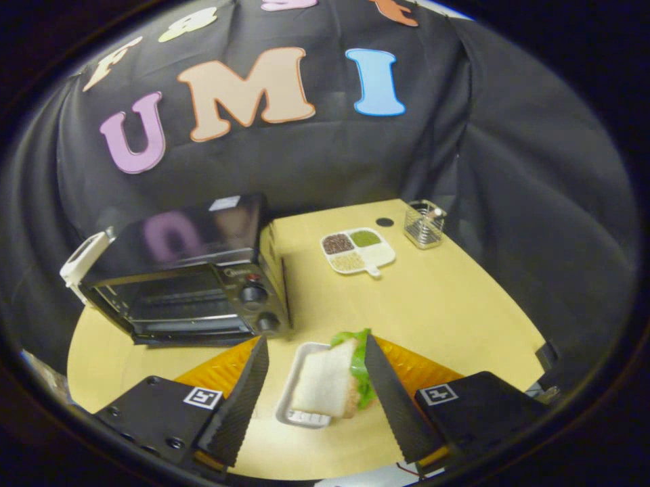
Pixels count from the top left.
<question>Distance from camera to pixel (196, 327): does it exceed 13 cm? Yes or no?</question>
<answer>yes</answer>
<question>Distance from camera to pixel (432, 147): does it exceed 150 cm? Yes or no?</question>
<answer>no</answer>
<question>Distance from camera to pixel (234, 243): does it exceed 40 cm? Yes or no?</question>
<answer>no</answer>
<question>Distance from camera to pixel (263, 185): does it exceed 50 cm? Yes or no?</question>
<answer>yes</answer>
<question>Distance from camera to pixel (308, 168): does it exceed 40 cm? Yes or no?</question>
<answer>yes</answer>
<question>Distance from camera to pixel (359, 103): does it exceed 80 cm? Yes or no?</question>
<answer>no</answer>
